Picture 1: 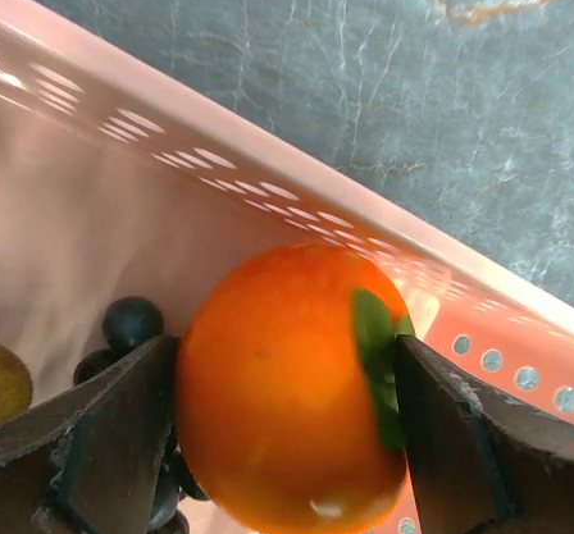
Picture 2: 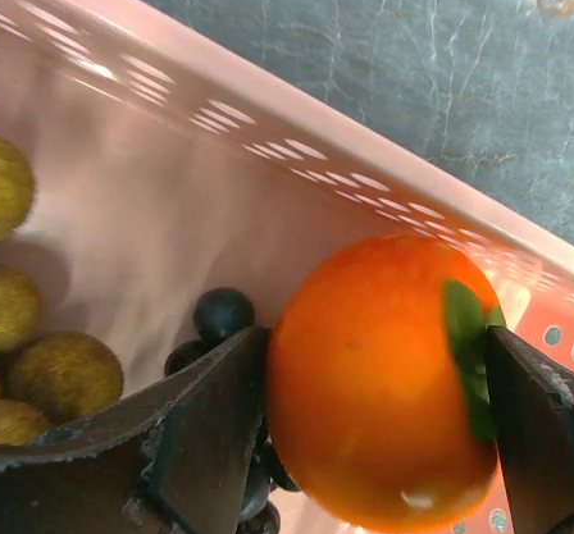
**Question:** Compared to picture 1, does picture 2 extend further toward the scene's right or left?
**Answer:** left

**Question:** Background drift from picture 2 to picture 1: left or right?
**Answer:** left

